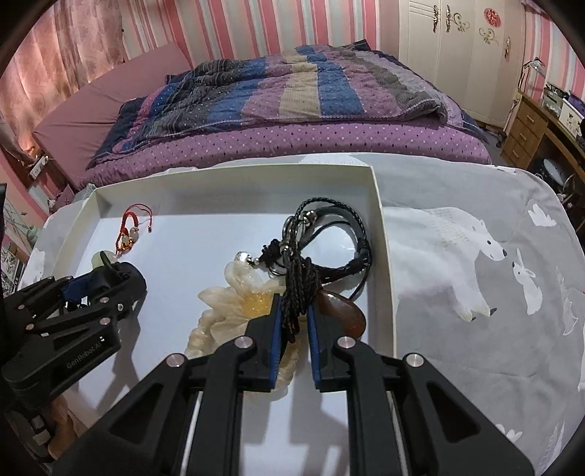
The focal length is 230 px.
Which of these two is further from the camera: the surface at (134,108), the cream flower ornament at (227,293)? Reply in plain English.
Of the surface at (134,108) and the cream flower ornament at (227,293), the one sitting further away is the surface at (134,108).
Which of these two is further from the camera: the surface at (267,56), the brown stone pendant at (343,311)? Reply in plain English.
Of the surface at (267,56) and the brown stone pendant at (343,311), the one sitting further away is the surface at (267,56).
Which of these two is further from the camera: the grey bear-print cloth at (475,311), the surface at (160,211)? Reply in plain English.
Of the grey bear-print cloth at (475,311) and the surface at (160,211), the one sitting further away is the surface at (160,211).
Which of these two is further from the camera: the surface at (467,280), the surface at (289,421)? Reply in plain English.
Of the surface at (467,280) and the surface at (289,421), the one sitting further away is the surface at (467,280).
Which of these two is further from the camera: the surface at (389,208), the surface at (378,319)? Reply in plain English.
Of the surface at (389,208) and the surface at (378,319), the one sitting further away is the surface at (389,208).
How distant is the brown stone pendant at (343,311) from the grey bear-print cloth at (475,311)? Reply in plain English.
In the real scene, the grey bear-print cloth at (475,311) and the brown stone pendant at (343,311) are separated by 4.2in, point to point.
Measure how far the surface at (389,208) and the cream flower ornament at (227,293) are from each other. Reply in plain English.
The direct distance between the surface at (389,208) and the cream flower ornament at (227,293) works out to 5.8in.
